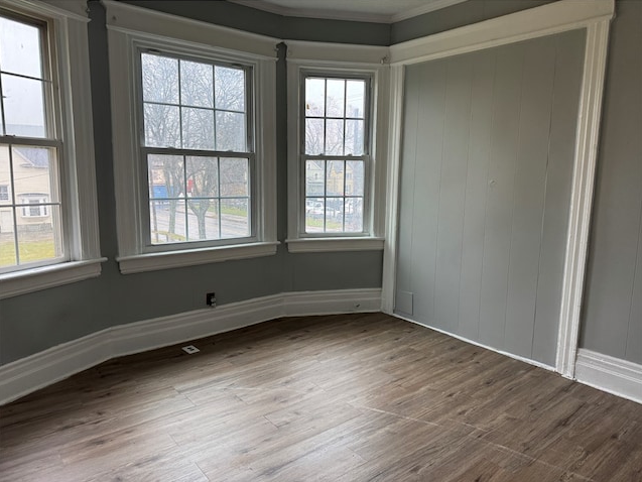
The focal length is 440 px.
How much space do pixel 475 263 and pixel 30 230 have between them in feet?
9.95

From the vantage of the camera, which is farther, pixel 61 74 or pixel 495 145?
pixel 495 145

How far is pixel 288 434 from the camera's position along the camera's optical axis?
7.36ft

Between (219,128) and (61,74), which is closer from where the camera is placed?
(61,74)

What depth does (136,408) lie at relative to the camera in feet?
8.03

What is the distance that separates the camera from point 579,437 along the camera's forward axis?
2.25 meters

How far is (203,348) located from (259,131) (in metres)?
1.79

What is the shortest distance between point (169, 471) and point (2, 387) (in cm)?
125

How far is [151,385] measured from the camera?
107 inches

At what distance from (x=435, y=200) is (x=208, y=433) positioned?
2.45 m

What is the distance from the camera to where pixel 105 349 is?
305 cm

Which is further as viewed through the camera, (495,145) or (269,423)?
(495,145)

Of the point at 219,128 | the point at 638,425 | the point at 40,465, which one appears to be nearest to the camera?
the point at 40,465

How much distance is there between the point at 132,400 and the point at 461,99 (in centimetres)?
307

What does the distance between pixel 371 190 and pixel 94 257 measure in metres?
2.33

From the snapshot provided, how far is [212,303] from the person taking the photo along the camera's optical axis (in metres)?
3.55

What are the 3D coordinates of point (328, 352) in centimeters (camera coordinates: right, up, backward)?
(5, -83, -325)

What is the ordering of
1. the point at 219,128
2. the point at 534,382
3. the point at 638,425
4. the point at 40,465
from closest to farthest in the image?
the point at 40,465, the point at 638,425, the point at 534,382, the point at 219,128

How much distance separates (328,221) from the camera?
4.02m

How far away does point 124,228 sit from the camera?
3.06 m

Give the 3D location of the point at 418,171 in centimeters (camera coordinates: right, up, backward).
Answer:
(83, 59, -373)

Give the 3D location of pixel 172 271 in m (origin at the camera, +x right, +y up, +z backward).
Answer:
(-1.13, -0.23, -3.33)

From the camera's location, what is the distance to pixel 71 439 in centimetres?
217
